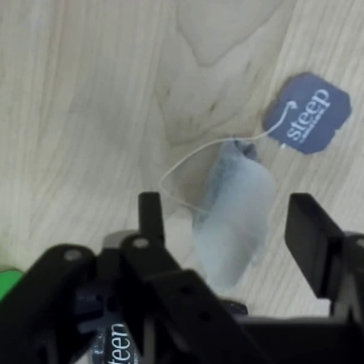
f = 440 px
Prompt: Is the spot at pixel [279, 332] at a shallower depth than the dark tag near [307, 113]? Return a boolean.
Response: True

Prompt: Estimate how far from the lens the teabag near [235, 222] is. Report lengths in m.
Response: The depth is 0.158 m.

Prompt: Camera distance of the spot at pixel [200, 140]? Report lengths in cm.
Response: About 18.0 cm from the camera.

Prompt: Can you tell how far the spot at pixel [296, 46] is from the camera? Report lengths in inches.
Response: Roughly 6.5 in from the viewpoint.

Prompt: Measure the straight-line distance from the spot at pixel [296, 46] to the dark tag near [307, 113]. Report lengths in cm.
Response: They're about 2.6 cm apart.

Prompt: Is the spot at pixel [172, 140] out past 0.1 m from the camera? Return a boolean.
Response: True

